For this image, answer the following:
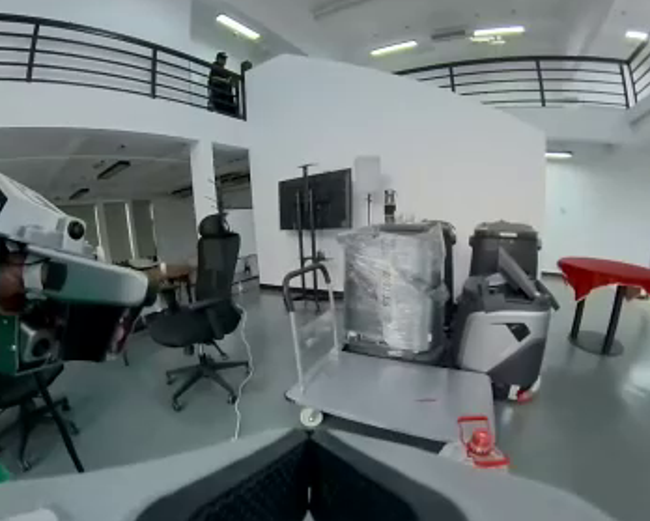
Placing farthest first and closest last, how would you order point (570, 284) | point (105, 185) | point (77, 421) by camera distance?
point (105, 185) > point (570, 284) > point (77, 421)

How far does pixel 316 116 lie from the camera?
11.803 feet

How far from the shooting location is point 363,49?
614.5cm

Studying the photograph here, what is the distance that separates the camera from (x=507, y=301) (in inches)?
57.00

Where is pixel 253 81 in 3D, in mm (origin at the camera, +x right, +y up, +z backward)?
(-1081, 2836, -4069)

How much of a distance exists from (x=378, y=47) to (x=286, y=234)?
5.408m

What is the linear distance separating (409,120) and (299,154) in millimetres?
1523

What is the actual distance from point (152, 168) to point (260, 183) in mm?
2175

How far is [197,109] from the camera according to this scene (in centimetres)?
345.9

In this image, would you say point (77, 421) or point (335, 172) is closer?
point (77, 421)

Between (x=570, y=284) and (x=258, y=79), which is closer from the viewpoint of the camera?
(x=570, y=284)

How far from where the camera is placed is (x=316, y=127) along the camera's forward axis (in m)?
3.631

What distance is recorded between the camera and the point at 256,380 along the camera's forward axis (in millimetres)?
1919

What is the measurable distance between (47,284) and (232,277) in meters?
1.720

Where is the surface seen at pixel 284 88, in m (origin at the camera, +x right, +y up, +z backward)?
(-0.542, 2.463, -3.779)

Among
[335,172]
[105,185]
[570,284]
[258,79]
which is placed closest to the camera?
[570,284]

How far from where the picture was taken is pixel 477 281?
5.732ft

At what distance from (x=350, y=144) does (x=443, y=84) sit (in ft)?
7.207

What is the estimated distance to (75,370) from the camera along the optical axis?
6.435ft

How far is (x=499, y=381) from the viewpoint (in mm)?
1495

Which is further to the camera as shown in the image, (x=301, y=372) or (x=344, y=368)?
(x=344, y=368)

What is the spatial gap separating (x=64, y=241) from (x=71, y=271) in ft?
0.234

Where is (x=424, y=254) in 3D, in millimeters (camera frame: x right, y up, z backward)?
(631, 42, -1757)
